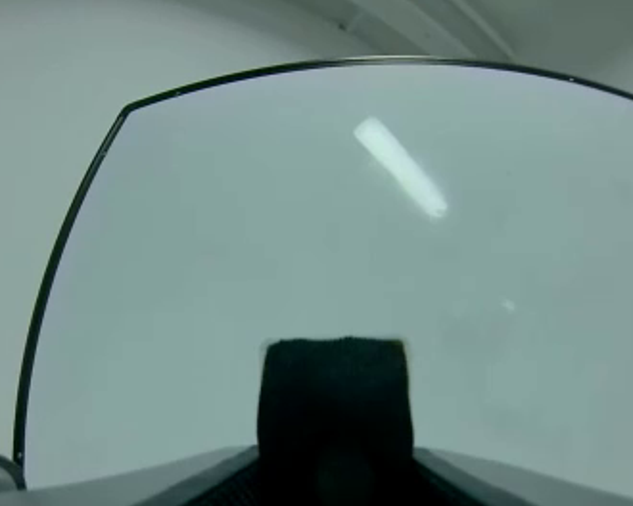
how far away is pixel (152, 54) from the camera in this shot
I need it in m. Roughly 0.852 m
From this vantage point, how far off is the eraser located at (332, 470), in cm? Roughly 7.1 cm
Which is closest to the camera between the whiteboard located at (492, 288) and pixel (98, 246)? The whiteboard located at (492, 288)
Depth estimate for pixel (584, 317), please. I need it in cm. Roughly 15.4 cm
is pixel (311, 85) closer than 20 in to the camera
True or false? True
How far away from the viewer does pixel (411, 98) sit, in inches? Roughly 11.2 in
